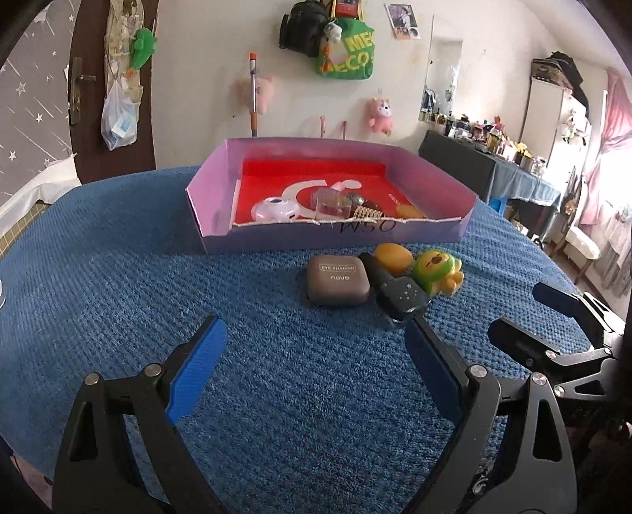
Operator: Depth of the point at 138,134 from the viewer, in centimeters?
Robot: 94
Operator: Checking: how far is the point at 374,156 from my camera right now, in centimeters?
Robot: 41
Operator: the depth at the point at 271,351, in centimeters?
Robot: 15
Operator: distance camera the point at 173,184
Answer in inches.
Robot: 14
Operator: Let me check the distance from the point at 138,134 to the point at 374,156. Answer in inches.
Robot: 50
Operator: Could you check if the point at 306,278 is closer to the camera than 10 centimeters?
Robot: no
